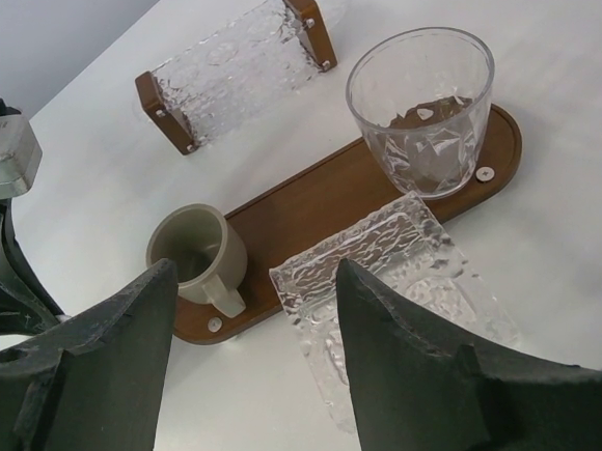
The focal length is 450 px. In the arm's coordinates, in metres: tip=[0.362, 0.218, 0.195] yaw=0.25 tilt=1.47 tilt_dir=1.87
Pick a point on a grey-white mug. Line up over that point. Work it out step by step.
Grey-white mug: pixel (195, 240)
Spot straight below the gripper: (377, 383)
Gap right in the image ~ -0.116 m
Gap up in the image ~ 0.108 m
Image right, in the arm's axes = (cos(yaw), sin(yaw)) = (cos(0.25), sin(0.25)) = (0.969, 0.247)
Image up, in the arm's axes = (-sin(yaw), cos(yaw)) = (-0.247, 0.969)
Move = gap right * image right + gap up * image up = -0.116 * (0.969, 0.247) + 0.108 * (-0.247, 0.969) = (-0.139, 0.076) m
New position = tip + move = (0.362, 0.218) + (-0.139, 0.076) = (0.223, 0.294) m
Length of the move = sqrt((-0.139)**2 + 0.076**2) = 0.158 m
Lined up already (within 0.02 m)? 0.158 >= 0.02, so no
